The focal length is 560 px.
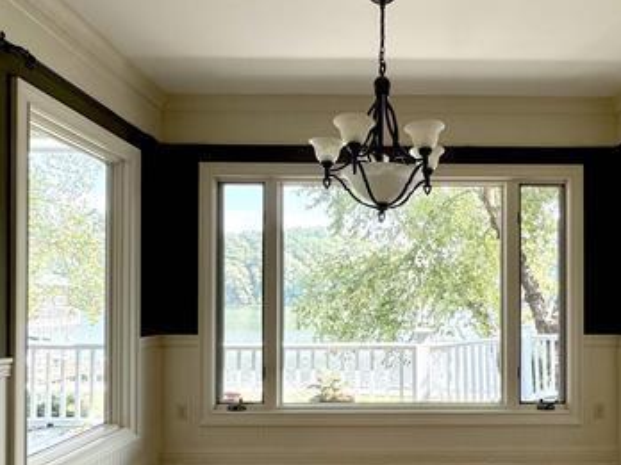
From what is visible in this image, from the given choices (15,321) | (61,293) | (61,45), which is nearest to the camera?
(15,321)

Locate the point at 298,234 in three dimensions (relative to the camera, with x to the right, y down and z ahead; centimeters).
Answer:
(-7, 3, 449)

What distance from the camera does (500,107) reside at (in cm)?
425

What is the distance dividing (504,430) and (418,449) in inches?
26.5

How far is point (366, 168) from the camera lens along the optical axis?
2.55m

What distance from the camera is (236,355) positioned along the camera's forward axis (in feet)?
14.5

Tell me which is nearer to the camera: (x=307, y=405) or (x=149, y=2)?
(x=149, y=2)

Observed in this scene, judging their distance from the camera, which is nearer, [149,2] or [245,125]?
[149,2]

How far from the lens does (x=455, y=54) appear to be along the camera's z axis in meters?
3.54

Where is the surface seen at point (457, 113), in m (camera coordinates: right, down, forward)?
(1.13, -0.90, 4.28)

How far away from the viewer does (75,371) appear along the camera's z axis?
4585 millimetres

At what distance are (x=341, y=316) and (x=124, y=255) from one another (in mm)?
1612

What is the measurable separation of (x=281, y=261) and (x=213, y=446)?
1.50 metres

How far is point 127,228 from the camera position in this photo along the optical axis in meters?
4.15

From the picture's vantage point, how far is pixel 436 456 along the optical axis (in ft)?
13.2

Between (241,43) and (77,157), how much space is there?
137cm

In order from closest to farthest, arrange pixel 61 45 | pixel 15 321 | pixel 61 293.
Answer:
pixel 15 321 → pixel 61 45 → pixel 61 293

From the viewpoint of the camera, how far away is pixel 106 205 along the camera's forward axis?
4.14m

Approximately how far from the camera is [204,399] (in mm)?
4314

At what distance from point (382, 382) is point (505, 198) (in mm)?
1751

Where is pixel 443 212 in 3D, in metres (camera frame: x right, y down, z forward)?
(1.06, -0.15, 4.40)

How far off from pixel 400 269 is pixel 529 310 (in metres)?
1.06
